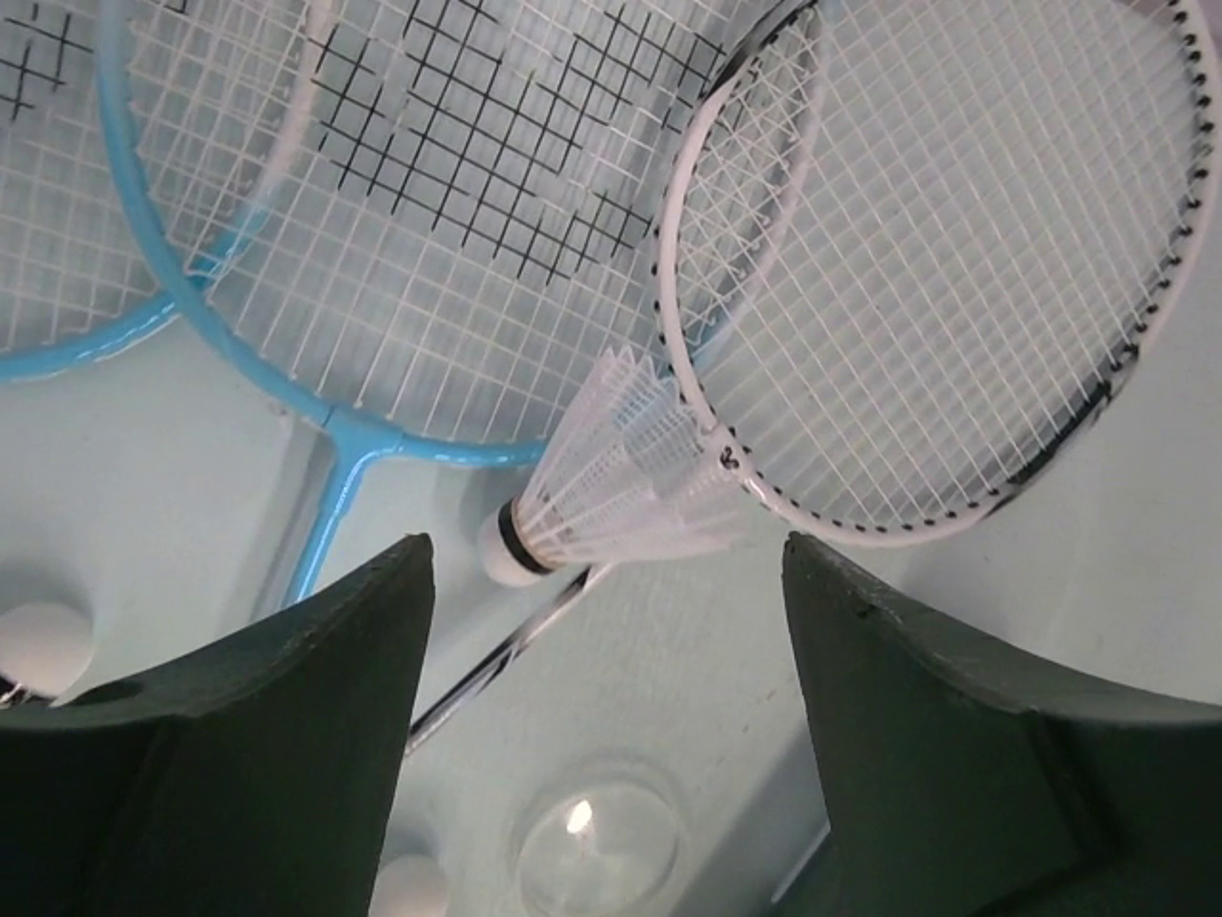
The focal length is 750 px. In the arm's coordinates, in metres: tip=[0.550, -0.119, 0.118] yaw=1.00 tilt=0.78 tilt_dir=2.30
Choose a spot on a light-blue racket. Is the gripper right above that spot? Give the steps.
Light-blue racket: pixel (447, 258)
Spot straight below the gripper: (558, 501)
Gap right in the image ≈ -0.026 m
Gap up in the image ≈ 0.069 m
Image right, in the arm's axes = (cos(yaw), sin(yaw)) = (cos(1.00), sin(1.00)) = (0.540, 0.841)
Image up, in the arm's axes = (-sin(yaw), cos(yaw)) = (-0.841, 0.540)
Move = gap right · image right + gap up · image up = -0.026 · (0.540, 0.841) + 0.069 · (-0.841, 0.540) = (-0.072, 0.015) m
New position = tip + move = (0.550, -0.119) + (-0.072, 0.015) = (0.478, -0.104) m
Distance to move = √((-0.072)² + 0.015²) = 0.074 m
Lined up (within 0.02 m)? 0.074 ≥ 0.02, so no
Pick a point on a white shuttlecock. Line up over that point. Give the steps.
White shuttlecock: pixel (631, 486)
Spot straight below the gripper: (558, 501)
Gap right in the image ≈ 0.016 m
Gap up in the image ≈ 0.007 m
Image right, in the arm's axes = (cos(yaw), sin(yaw)) = (cos(1.00), sin(1.00)) = (0.540, 0.841)
Image up, in the arm's axes = (-sin(yaw), cos(yaw)) = (-0.841, 0.540)
Move = gap right · image right + gap up · image up = 0.016 · (0.540, 0.841) + 0.007 · (-0.841, 0.540) = (0.003, 0.017) m
New position = tip + move = (0.550, -0.119) + (0.003, 0.017) = (0.553, -0.102) m
Distance to move = √(0.003² + 0.017²) = 0.017 m
Lined up to begin with (within 0.02 m)? 0.017 < 0.02, so yes
